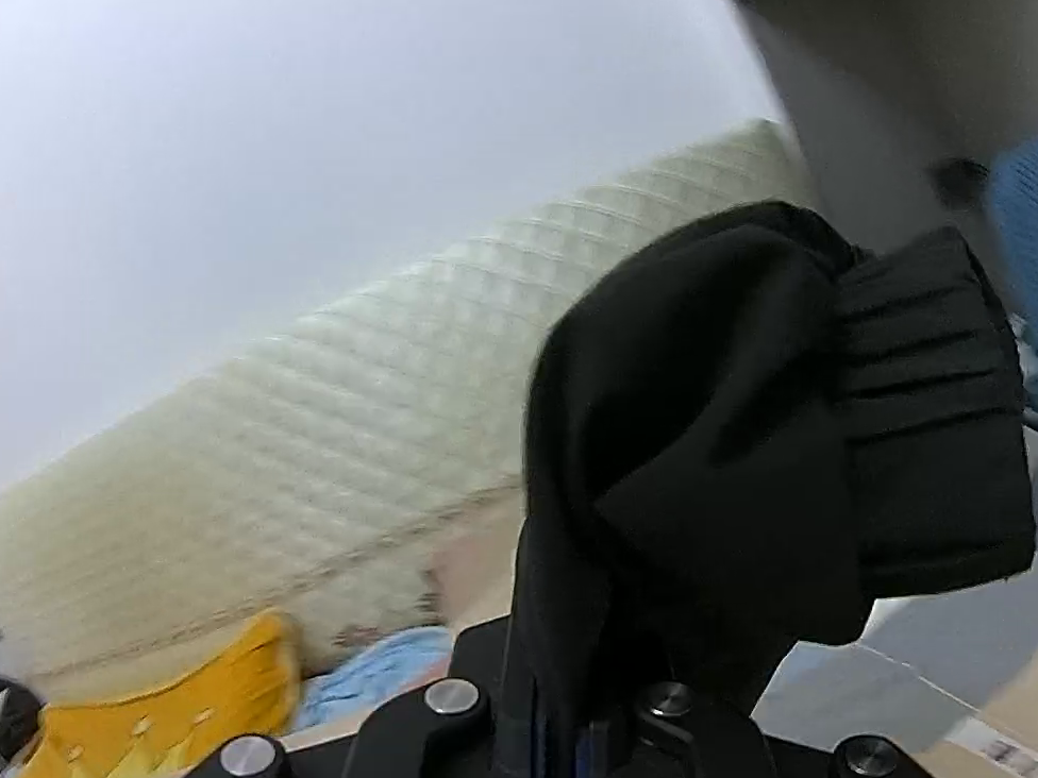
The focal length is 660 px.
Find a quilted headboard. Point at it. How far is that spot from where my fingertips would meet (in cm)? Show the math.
Where the fingertips would meet: at (560, 580), depth ~ 12.9 cm
Quilted headboard: at (304, 478), depth ~ 95.2 cm
Ahead = object depth - fingertip depth = 95.2 - 12.9 = 82.3 cm
Right of the fingertips ~ -38.6 cm
Down from the fingertips ~ 8.5 cm
Distance = sqrt(ahead**2 + right**2 + down**2) = sqrt(82.3**2 + (-38.6)**2 + 8.5**2) = 91.3 cm
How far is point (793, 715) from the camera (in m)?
0.501
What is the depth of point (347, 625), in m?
0.982
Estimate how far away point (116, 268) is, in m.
0.939
